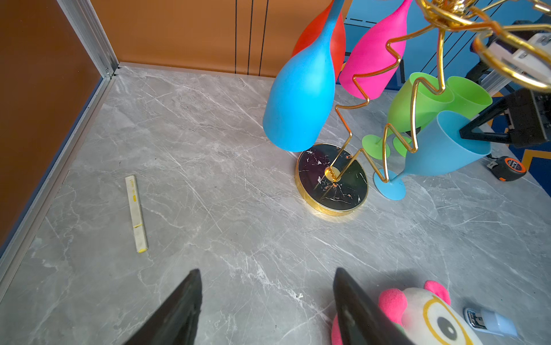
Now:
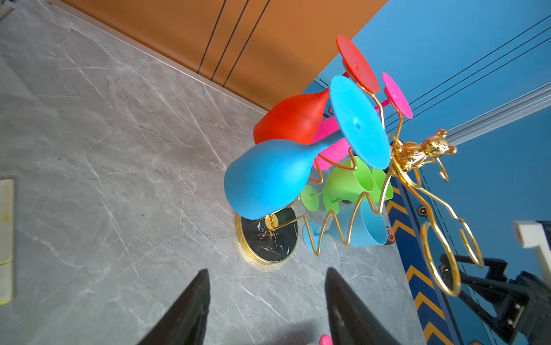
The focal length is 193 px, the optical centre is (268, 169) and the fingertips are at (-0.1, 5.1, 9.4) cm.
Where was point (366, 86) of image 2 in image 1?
out of view
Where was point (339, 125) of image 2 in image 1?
out of view
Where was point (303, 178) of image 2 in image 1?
[325, 76]
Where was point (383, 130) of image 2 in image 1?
out of view
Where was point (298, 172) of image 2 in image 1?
[317, 71]
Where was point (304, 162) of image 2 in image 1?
[319, 57]
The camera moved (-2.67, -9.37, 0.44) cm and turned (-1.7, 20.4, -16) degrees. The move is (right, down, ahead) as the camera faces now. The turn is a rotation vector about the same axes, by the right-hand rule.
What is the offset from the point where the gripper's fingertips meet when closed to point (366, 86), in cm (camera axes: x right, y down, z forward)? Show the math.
In image 1: out of view, so can't triangulate
Depth ≈ 21.0 cm
Right of the camera ≈ 10.6 cm
Down from the camera ≈ -8.4 cm
Offset = (right, down, depth) − fingertips = (10.6, -8.4, 21.0) − (-0.1, 5.1, 9.4) = (10.7, -13.5, 11.6) cm
Between the fingers? no
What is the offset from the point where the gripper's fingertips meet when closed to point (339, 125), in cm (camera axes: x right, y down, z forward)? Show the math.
In image 1: out of view, so can't triangulate
Depth ≈ 12.5 cm
Right of the camera ≈ 4.6 cm
Down from the camera ≈ -2.6 cm
Offset = (right, down, depth) − fingertips = (4.6, -2.6, 12.5) − (-0.1, 5.1, 9.4) = (4.7, -7.7, 3.1) cm
Between the fingers? no
